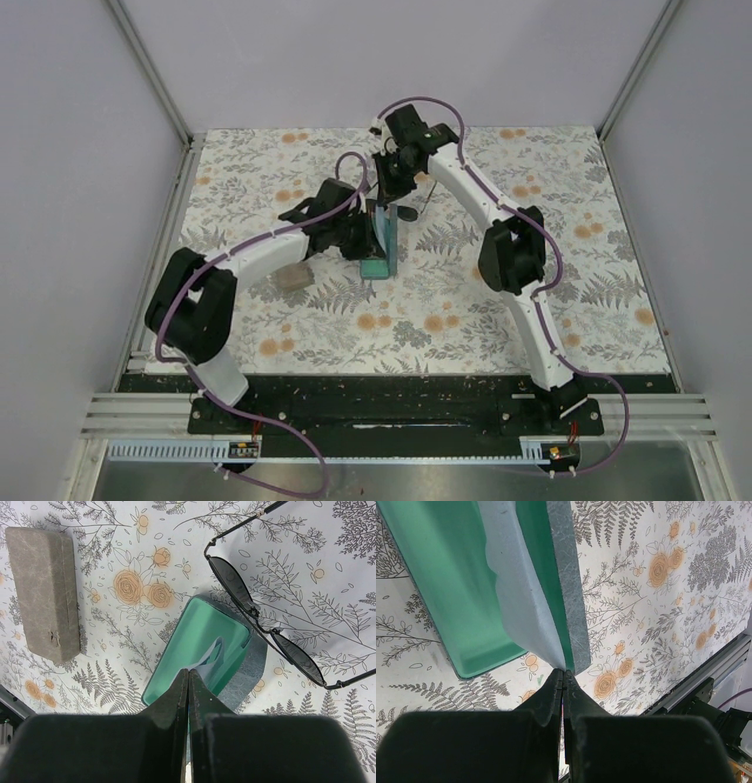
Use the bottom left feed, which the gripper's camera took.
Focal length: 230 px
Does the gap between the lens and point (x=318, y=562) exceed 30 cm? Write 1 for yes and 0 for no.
0

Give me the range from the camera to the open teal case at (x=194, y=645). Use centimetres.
Maybe 25.0 cm.

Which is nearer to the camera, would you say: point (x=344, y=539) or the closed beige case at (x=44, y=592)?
Point (x=344, y=539) is the nearer one.

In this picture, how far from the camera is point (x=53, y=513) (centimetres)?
Roughly 26.3 cm.

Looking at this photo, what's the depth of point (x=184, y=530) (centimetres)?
The depth is 21.5 cm.

